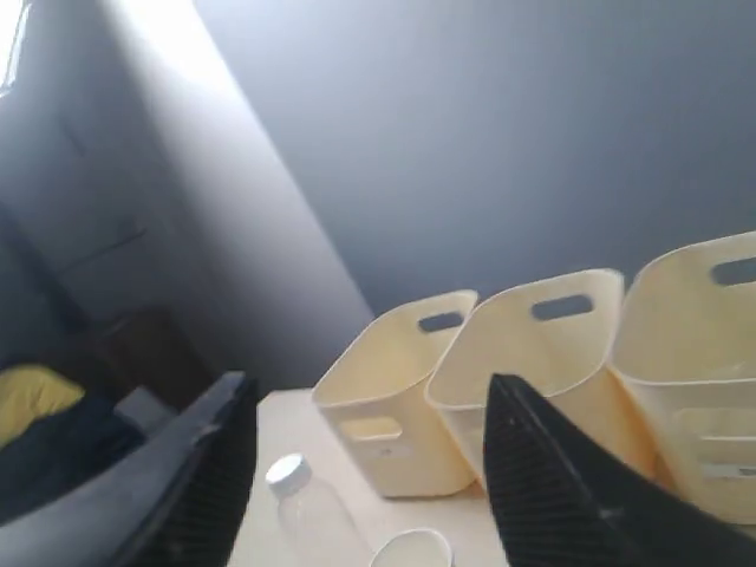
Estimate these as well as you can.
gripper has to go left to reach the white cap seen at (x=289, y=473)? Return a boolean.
True
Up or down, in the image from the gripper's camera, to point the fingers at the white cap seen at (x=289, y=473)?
Down
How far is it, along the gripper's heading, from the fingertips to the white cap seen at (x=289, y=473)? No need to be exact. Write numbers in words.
Thirty-one centimetres
